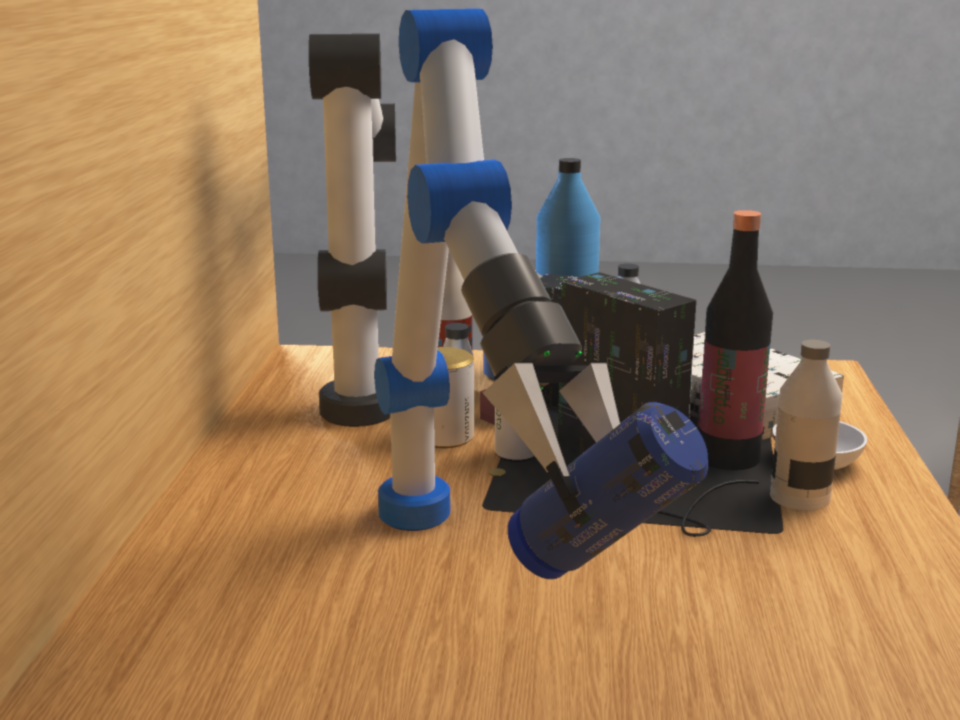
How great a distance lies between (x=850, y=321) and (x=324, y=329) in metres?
1.892

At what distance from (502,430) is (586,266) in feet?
1.038

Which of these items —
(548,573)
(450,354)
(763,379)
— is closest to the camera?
(548,573)

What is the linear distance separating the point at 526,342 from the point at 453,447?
2.104 ft

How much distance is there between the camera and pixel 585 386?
83.9 centimetres

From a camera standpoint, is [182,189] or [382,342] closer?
[182,189]

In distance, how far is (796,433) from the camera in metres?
1.244

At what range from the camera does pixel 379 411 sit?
1.493 m

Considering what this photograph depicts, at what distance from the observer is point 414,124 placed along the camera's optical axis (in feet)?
3.336

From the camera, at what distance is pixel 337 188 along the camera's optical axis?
55.94 inches

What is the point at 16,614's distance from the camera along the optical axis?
0.972 metres

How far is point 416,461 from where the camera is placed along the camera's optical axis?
1214 millimetres

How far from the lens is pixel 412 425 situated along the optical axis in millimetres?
1199

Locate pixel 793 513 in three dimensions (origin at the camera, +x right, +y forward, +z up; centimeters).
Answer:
(34.4, 126.4, -16.8)

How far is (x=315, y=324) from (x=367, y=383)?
8.805 ft

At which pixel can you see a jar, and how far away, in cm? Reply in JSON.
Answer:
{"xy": [609, 491], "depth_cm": 74.7}

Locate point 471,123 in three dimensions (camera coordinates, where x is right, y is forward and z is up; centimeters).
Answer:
(-0.7, 91.0, 18.7)

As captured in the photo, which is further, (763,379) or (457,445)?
(457,445)
